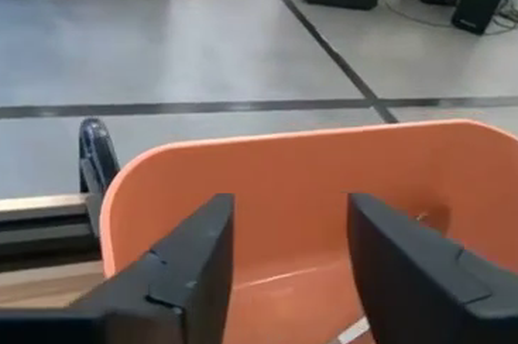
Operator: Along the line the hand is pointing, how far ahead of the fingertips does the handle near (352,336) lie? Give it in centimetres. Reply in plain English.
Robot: The gripper's remaining advance to be level with the handle near (352,336) is 6.2 cm.
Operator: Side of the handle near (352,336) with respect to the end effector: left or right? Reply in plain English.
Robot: From the hand's current position, the handle near (352,336) is to the right.
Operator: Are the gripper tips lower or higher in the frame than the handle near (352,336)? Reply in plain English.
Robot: The gripper tips are higher in the frame.
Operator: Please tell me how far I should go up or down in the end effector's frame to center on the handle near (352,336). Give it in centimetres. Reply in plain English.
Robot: To line the gripper up with the handle near (352,336) in its own frame, it must move 9.7 cm down.
